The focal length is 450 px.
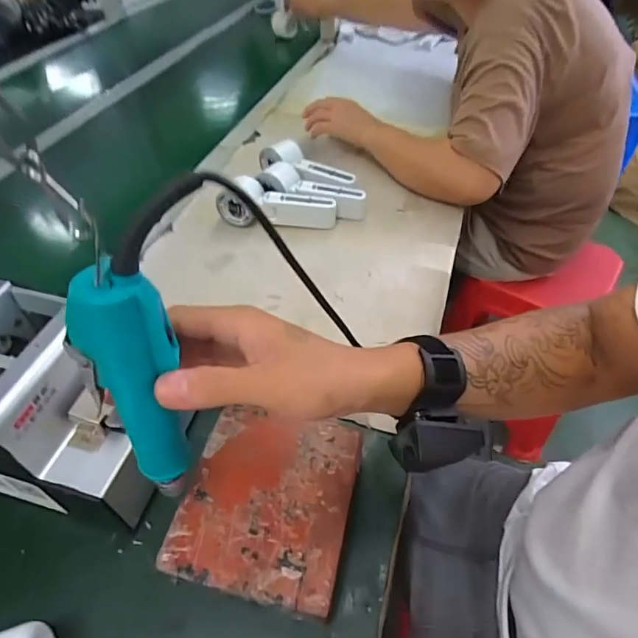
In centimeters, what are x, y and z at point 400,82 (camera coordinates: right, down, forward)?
(22.1, -64.3, 121.7)

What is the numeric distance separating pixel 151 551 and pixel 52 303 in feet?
0.725

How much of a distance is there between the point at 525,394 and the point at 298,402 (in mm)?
198

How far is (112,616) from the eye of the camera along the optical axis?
346 millimetres

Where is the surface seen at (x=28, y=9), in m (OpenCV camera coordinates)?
(-0.752, -0.801, 1.159)

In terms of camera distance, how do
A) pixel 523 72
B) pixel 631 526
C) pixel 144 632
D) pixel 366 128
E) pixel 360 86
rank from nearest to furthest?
1. pixel 631 526
2. pixel 144 632
3. pixel 523 72
4. pixel 366 128
5. pixel 360 86

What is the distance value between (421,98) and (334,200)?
0.806 metres

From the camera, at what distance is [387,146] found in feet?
2.374

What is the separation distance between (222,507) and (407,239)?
44.4 cm

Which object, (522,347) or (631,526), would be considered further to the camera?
(522,347)

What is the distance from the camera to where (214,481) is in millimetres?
367

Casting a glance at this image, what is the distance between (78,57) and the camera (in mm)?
1490

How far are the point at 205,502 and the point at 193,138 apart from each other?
1.530 m

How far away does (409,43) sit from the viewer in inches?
50.09

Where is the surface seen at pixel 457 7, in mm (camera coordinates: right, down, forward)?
(266, -598, 862)

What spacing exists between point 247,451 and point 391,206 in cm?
45.3

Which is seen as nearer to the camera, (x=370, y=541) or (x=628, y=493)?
(x=628, y=493)

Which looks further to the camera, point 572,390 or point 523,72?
point 523,72

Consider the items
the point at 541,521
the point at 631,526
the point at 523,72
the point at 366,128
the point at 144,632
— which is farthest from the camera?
the point at 366,128

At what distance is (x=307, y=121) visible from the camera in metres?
0.794

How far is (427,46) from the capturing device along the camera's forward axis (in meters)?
1.257

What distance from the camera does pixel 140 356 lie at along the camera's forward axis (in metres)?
0.233

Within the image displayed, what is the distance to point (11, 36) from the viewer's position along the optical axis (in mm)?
1182
